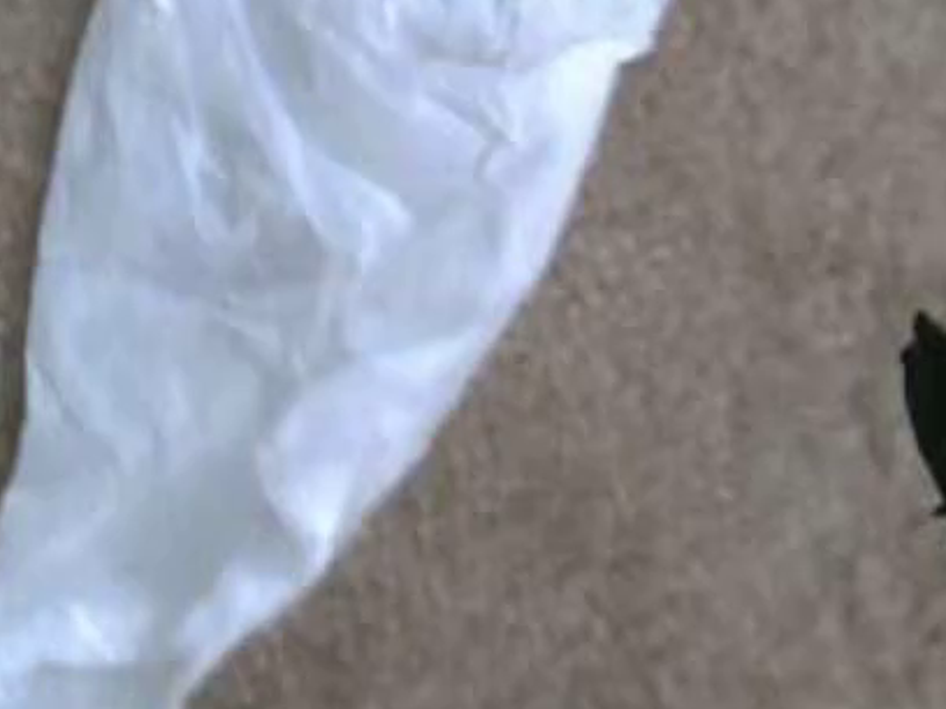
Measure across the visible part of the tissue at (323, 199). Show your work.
Actual span ≈ 7.3 cm
Opposite edges: (64, 112), (543, 274)
Span in pixels = √((543 - 64)² + (274 - 112)²) = 506 px
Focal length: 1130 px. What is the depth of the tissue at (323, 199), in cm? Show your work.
Distance from the camera = focal length · actual span / span in pixels = 1130 · 7.3 / 506 = 16.3 cm
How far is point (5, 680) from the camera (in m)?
0.16
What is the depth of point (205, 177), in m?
0.16
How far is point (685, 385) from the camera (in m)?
0.18
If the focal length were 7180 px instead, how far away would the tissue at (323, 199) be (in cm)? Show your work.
Distance from the camera = focal length · actual span / span in pixels = 7180 · 7.3 / 506 = 103.6 cm
